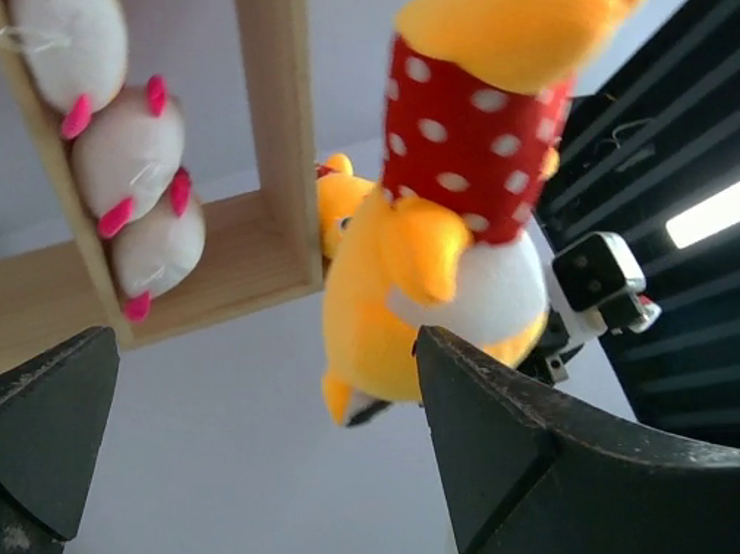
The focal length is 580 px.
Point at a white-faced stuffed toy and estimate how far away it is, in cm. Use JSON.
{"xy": [65, 0], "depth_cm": 37.5}
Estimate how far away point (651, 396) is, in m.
2.58
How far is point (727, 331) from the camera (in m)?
2.15
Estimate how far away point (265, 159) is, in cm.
67.4
